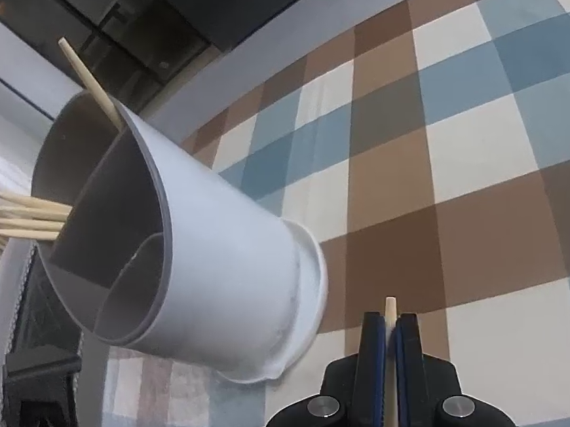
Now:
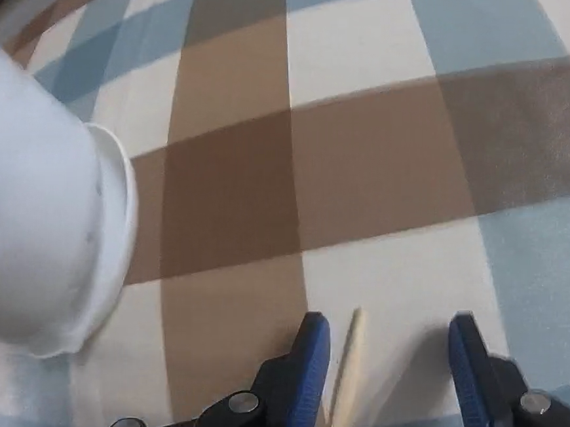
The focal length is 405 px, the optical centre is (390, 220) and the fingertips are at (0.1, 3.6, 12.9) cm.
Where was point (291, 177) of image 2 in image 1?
[439, 255]
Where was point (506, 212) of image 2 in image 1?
out of view
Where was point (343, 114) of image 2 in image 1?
[473, 206]
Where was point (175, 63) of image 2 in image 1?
[345, 169]
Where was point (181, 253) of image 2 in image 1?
[359, 311]
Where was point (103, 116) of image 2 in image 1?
[292, 210]
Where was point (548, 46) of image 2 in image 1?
out of view
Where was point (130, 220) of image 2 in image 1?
[322, 287]
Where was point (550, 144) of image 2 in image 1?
out of view
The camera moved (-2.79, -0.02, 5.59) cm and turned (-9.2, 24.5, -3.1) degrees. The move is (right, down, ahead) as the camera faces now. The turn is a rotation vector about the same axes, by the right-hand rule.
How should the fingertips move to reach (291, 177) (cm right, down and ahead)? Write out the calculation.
In image 1: (439, 255)
Lens distortion: too large to triangulate
Depth ~ 15.1 cm
Right of the camera = (x - centre x) * depth / focal length = (291 - 390) * 15.1 / 405 = -3.7 cm
Down from the camera = (y - centre y) * depth / focal length = (177 - 220) * 15.1 / 405 = -1.6 cm
From the fingertips = (right, down, depth) - fingertips = (-3.7, -1.6, 15.1) - (0.1, 3.6, 12.9) = (-3.8, -5.2, 2.2) cm
If I closed now, would that point be between the fingertips? no
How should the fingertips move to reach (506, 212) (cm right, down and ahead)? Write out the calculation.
In image 1: out of view, so can't triangulate
Depth ~ 13.7 cm
Right of the camera = (x - centre x) * depth / focal length = (506 - 390) * 13.7 / 405 = 3.9 cm
Down from the camera = (y - centre y) * depth / focal length = (212 - 220) * 13.7 / 405 = -0.3 cm
From the fingertips = (right, down, depth) - fingertips = (3.9, -0.3, 13.7) - (0.1, 3.6, 12.9) = (3.8, -3.9, 0.8) cm
If I closed now, would that point be between the fingertips? no
